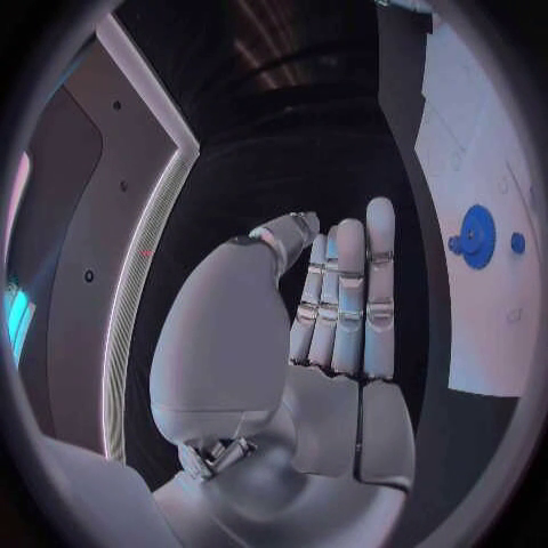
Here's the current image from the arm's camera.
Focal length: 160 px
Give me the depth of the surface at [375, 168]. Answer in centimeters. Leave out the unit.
56.4
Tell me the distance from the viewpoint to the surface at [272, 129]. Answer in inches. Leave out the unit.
37.0
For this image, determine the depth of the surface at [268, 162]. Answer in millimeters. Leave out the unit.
863
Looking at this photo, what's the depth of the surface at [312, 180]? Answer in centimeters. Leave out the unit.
69.9
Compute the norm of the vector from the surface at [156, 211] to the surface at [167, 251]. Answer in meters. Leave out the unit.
0.446
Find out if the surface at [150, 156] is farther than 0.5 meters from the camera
Yes
